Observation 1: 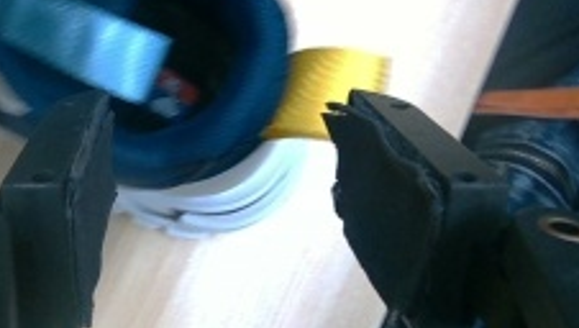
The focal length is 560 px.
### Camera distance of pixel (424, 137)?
9.5 centimeters

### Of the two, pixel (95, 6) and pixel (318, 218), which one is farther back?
pixel (318, 218)

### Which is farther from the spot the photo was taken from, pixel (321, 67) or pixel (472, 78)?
pixel (472, 78)

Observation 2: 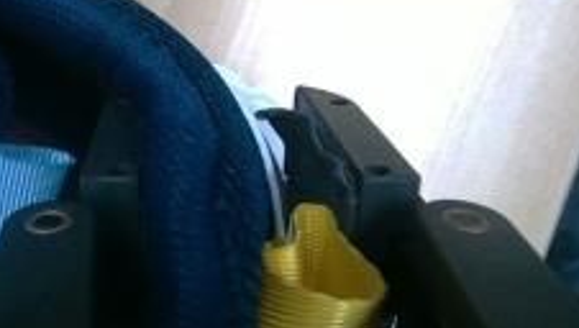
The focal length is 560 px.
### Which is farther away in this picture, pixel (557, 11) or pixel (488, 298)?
pixel (557, 11)

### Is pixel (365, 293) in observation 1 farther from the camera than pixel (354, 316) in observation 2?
yep

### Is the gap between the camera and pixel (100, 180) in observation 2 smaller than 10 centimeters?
yep

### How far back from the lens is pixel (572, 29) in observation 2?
18.0 centimeters

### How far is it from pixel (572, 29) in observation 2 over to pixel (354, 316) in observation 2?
14.0 centimeters

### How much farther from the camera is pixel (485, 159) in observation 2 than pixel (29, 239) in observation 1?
10.2 centimeters

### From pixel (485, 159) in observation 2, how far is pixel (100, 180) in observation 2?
13.0 centimeters

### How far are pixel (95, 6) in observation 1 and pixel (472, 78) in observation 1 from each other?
17.3 centimeters

